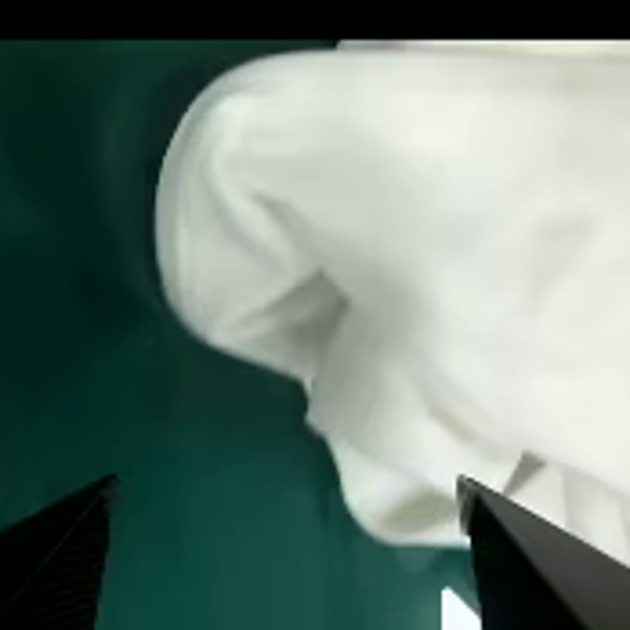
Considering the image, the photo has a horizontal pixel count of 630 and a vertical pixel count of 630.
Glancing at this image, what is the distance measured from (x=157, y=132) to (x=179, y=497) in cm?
9.5

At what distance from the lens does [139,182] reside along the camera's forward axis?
0.680ft

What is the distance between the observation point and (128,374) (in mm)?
216

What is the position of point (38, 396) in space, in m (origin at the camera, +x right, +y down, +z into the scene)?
(-0.066, 0.019, 0.205)

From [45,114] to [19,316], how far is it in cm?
4.6

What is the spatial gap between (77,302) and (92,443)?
0.036 m

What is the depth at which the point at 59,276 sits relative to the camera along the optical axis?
20.2 centimetres

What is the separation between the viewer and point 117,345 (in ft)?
0.698

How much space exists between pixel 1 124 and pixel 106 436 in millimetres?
78

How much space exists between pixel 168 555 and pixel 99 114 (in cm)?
11.7

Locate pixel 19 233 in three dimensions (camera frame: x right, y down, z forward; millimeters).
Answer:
(-66, -18, 195)

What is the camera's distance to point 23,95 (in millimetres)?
190

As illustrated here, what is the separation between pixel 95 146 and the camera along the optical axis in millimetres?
200

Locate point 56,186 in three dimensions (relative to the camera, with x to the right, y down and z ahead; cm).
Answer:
(-5.9, -2.9, 19.7)

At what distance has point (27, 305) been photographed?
0.199 metres

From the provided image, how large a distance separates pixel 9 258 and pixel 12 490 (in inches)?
2.21

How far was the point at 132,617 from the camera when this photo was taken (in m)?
0.230

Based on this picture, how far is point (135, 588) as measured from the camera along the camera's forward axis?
0.229 meters
